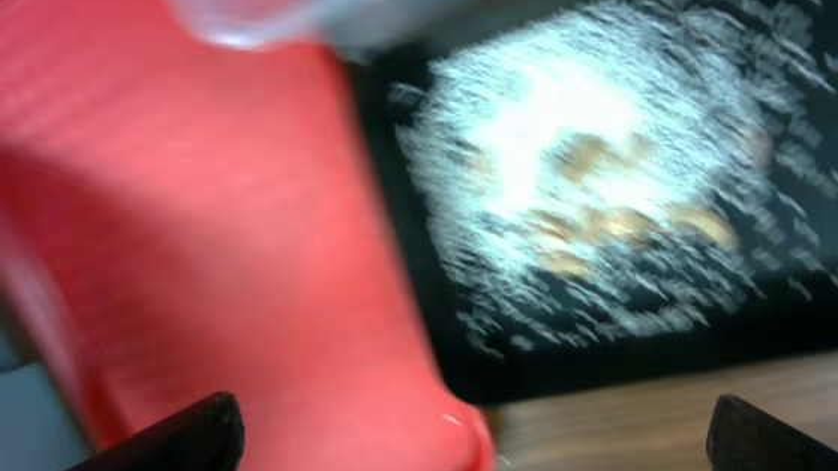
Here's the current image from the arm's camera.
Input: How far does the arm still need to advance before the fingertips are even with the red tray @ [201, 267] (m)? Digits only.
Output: 0.208
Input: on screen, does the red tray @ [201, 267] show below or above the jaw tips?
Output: above
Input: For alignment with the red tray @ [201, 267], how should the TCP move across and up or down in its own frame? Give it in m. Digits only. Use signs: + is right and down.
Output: [-0.181, 0.078]
